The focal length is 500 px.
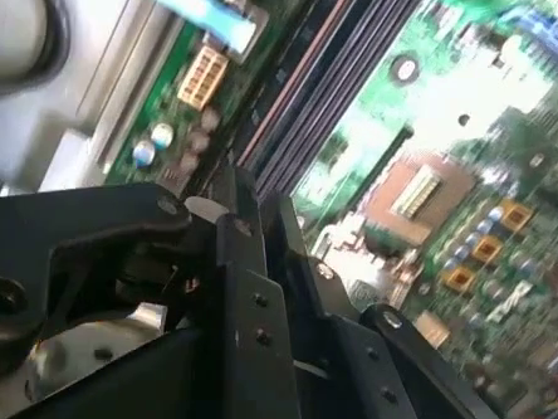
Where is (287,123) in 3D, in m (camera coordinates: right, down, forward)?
(0.003, -0.033, 0.192)

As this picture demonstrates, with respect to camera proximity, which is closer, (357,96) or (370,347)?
(370,347)

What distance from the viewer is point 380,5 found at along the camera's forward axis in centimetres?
17.6

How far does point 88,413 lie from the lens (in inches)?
2.42

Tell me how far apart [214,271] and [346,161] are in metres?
0.118

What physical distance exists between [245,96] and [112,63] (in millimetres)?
54

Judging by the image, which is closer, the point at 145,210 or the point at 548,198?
the point at 145,210

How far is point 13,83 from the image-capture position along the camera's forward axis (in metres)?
0.176

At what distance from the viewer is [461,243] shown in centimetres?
22.9

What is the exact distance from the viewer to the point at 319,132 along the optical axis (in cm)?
19.4

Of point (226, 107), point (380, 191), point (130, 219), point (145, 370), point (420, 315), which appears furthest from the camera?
point (420, 315)

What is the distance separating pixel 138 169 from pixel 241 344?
0.132m

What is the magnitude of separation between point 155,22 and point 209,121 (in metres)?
0.043

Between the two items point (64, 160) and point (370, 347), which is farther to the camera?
point (64, 160)

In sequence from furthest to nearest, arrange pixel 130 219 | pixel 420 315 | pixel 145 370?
1. pixel 420 315
2. pixel 130 219
3. pixel 145 370

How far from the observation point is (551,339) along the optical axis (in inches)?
10.61

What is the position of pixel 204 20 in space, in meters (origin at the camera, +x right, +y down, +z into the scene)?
(-0.024, -0.060, 0.156)

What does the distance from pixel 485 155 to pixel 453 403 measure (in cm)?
14.4

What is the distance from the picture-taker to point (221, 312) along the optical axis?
8.6 cm

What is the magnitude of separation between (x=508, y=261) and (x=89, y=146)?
0.645 feet

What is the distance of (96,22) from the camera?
17.9 centimetres

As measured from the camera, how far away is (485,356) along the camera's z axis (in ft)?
0.886

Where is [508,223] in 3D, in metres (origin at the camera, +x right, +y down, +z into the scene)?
(0.100, 0.006, 0.225)
